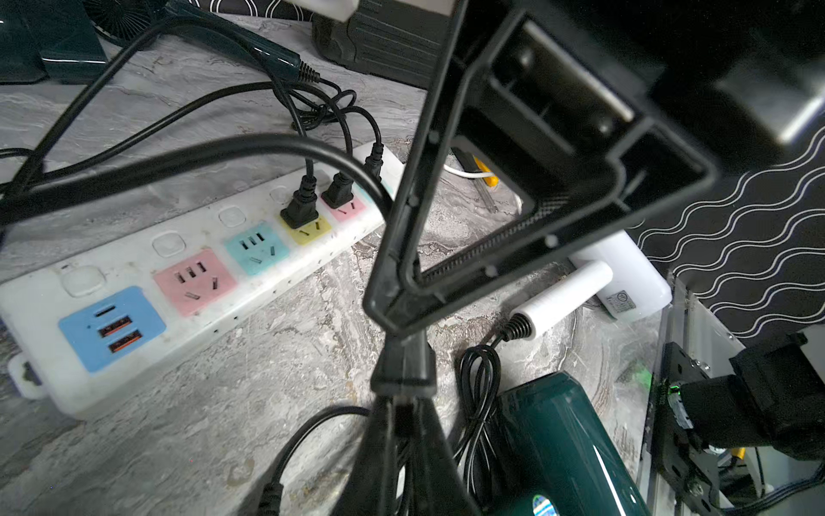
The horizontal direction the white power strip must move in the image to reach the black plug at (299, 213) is right.
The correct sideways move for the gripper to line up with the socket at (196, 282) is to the left.
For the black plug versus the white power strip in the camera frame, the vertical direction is up.
